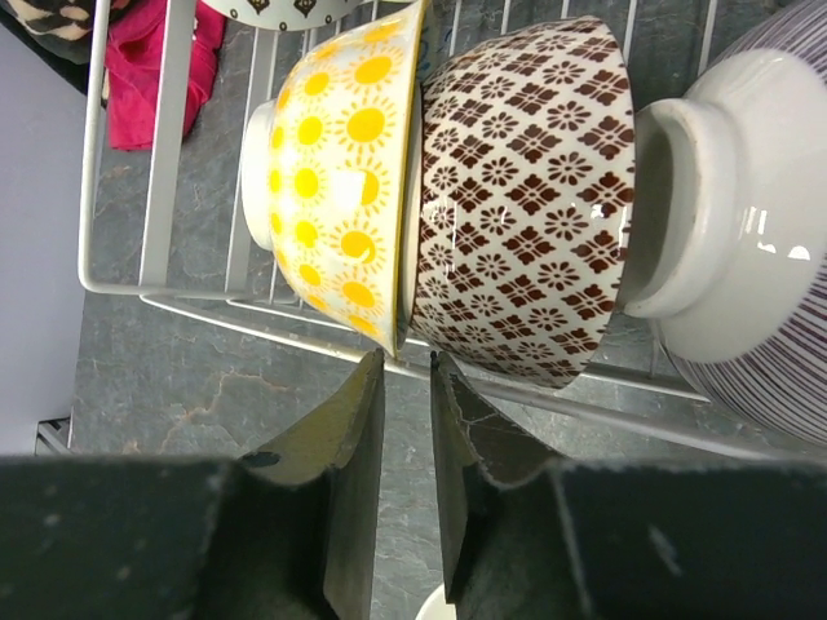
The lateral shift required before the jaws line up with the brown diamond-patterned bowl @ <529, 194> is 1.1 inches to the right.
The lateral shift required before the jaws line up with the yellow sunburst bowl @ <339, 175> is 0.7 inches to the left.
The camera is separated from the yellow sunburst bowl @ <339, 175> by 5.0 inches.
The brown diamond-patterned bowl @ <529, 194> lies at roughly 4.3 inches from the camera.
